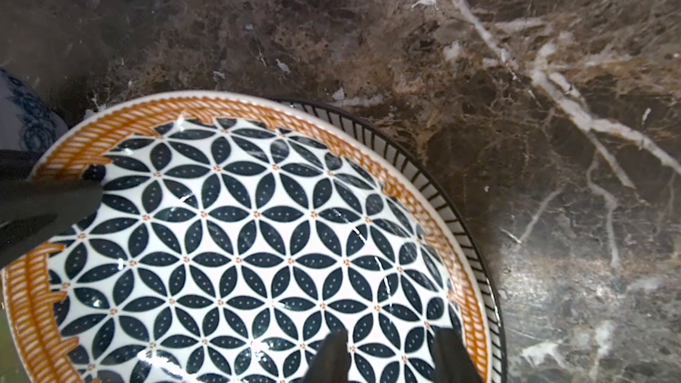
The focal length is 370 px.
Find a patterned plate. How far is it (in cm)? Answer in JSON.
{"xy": [259, 236], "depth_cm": 17.2}
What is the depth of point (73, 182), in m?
0.141
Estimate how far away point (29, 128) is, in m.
0.200
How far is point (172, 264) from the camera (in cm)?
18.1
